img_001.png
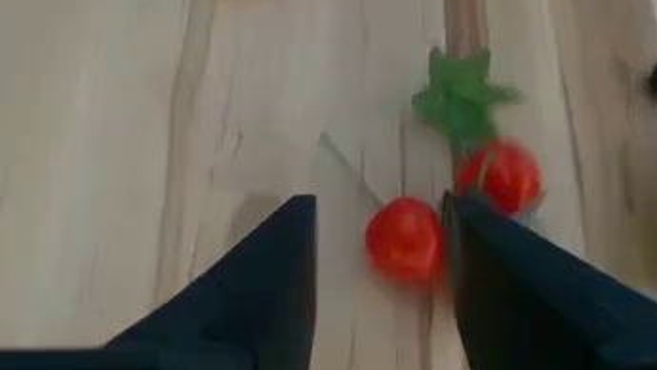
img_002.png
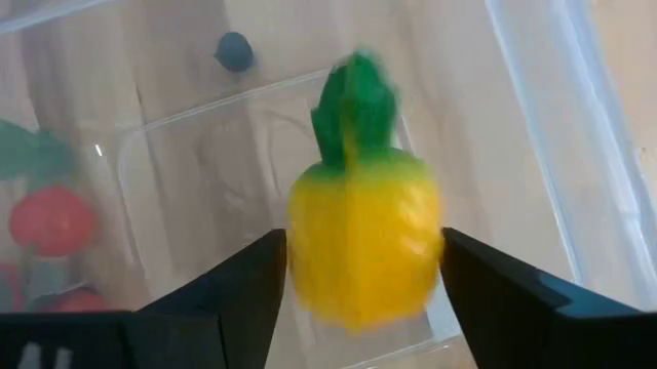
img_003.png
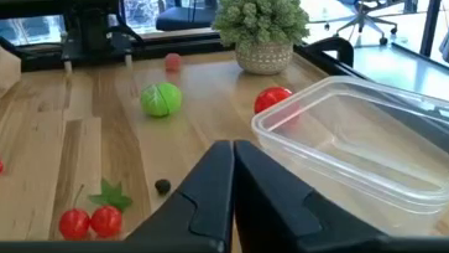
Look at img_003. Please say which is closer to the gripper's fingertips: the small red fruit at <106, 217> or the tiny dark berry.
the small red fruit
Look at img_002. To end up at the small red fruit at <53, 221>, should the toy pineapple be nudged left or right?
left
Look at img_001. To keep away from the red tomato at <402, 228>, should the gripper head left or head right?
left
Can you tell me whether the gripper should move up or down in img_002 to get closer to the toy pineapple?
up
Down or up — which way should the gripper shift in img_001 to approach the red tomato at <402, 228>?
down
